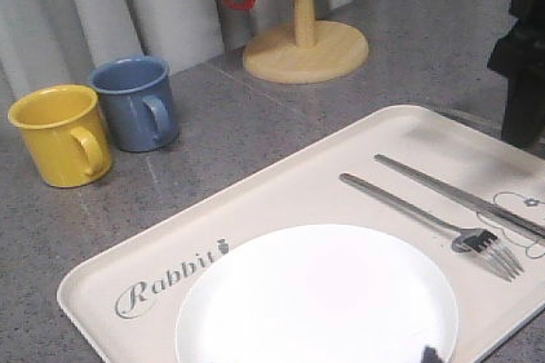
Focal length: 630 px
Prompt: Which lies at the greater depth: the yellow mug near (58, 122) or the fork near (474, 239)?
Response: the yellow mug

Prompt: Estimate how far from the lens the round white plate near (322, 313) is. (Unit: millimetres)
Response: It's about 432 millimetres away.

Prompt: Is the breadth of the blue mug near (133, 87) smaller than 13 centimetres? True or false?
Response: True.

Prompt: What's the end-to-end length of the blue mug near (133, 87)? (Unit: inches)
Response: It's about 3.6 inches long.

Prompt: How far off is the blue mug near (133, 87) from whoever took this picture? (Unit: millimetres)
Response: The camera is 623 millimetres from the blue mug near (133, 87).

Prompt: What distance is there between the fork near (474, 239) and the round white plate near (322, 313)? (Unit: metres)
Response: They're about 0.136 metres apart.

